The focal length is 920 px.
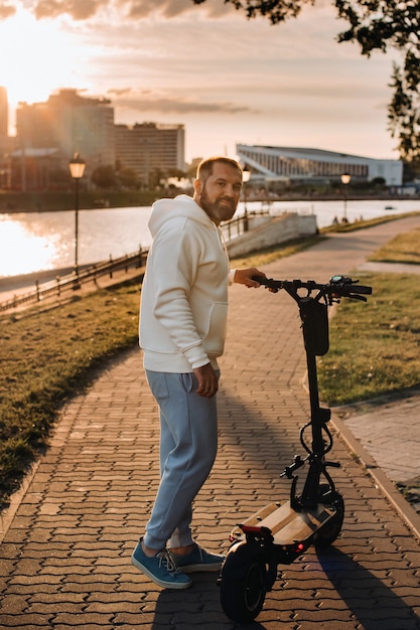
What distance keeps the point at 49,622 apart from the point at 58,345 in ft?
24.9

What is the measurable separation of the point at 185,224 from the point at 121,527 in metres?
1.85

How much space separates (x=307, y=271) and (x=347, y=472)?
1510 centimetres

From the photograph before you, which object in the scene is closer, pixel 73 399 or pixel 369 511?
pixel 369 511

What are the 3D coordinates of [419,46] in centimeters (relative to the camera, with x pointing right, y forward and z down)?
(333, 1469, -426)

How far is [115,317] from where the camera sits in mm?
13969

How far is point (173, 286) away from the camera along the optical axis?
3.58 m

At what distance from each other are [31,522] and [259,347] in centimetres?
628

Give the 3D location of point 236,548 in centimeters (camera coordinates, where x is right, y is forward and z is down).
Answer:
(10, 362, 92)

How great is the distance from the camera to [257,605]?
12.0ft

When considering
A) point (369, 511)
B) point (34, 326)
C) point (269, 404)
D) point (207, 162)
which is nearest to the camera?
point (207, 162)

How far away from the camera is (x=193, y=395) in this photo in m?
3.69

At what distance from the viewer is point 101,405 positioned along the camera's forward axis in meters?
7.74

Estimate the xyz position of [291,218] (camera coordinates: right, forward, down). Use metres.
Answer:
(3.38, 38.28, -3.98)

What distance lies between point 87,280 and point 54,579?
2062 cm

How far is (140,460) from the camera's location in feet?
19.7

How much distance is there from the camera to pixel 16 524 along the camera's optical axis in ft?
15.6

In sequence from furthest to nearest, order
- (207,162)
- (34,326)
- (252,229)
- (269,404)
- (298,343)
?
(252,229)
(34,326)
(298,343)
(269,404)
(207,162)

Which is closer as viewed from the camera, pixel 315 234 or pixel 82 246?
pixel 315 234

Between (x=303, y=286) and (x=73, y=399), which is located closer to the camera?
(x=303, y=286)

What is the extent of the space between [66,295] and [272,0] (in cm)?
898

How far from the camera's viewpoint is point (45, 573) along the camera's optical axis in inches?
162

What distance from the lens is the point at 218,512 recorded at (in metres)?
4.93
